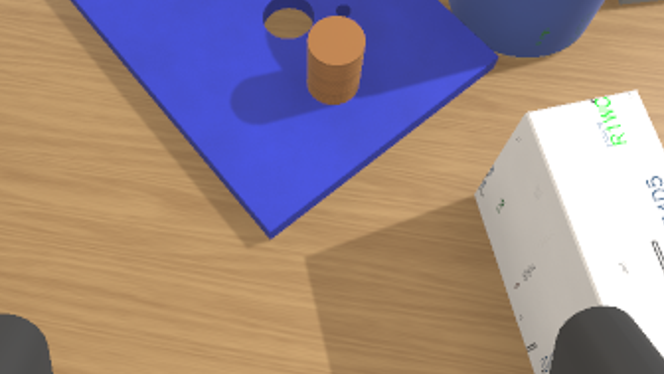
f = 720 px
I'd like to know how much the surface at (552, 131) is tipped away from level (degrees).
0°.

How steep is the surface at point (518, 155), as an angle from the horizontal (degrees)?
90°.

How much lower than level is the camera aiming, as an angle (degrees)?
68°.

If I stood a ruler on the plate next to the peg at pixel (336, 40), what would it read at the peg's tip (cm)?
3.6 cm.

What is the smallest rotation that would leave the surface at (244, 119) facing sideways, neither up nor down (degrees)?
90°.

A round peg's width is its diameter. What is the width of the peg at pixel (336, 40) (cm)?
2.6 cm.

